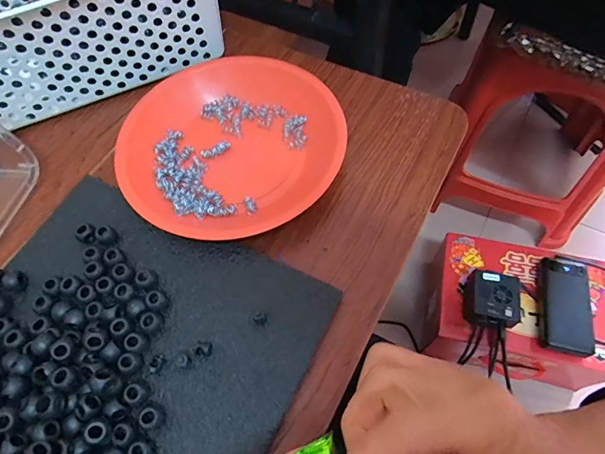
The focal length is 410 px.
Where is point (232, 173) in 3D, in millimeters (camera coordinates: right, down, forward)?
(-63, -48, 369)

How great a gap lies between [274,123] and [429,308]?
0.556m

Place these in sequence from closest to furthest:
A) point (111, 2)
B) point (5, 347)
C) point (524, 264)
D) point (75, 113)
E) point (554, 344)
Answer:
point (5, 347) < point (111, 2) < point (75, 113) < point (554, 344) < point (524, 264)

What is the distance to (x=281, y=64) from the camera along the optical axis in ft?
1.294

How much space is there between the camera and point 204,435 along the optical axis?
26.2 centimetres

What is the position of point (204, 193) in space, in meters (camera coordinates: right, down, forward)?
(-0.084, -0.029, 0.353)

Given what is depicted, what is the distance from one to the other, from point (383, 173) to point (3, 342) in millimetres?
320

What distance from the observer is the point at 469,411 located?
0.598ft

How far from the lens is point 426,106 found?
1.306 feet

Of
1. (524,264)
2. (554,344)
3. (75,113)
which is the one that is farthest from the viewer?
(524,264)

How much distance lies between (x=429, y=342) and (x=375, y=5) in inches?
23.93

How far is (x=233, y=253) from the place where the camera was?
323mm

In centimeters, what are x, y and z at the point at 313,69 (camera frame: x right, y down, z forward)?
(1.2, -16.5, 43.0)

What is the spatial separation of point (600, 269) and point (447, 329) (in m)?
0.287

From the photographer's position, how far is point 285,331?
11.45 inches

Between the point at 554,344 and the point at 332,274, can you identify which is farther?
the point at 554,344

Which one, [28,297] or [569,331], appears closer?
[28,297]

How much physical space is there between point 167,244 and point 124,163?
8.3cm

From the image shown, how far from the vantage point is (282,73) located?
394mm

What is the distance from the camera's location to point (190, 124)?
0.395 m

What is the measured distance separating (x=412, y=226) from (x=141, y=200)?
222 millimetres

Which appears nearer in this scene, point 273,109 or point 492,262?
point 273,109

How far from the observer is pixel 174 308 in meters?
0.304
